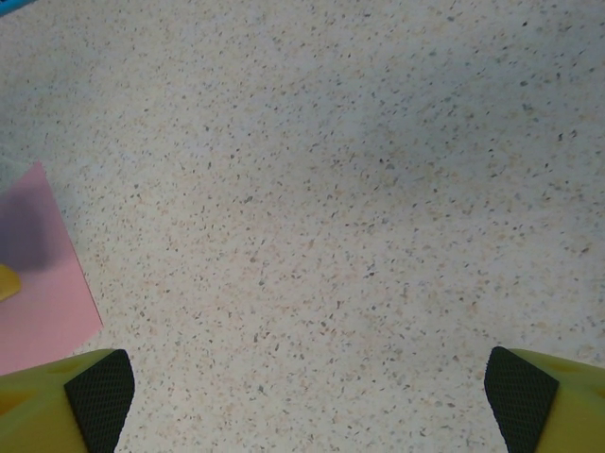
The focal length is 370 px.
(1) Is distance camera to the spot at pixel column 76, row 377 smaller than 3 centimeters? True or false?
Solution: false
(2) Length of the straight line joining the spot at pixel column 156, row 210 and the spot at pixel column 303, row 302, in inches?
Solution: 5.7 inches
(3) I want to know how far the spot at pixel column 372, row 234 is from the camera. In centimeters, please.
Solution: The spot at pixel column 372, row 234 sits about 23.1 centimeters away.
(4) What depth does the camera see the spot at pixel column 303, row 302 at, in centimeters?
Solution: I'd say 23.8 centimeters.
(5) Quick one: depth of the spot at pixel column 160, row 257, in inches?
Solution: It's about 11.2 inches away.
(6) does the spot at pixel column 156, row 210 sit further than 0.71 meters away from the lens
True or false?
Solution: false
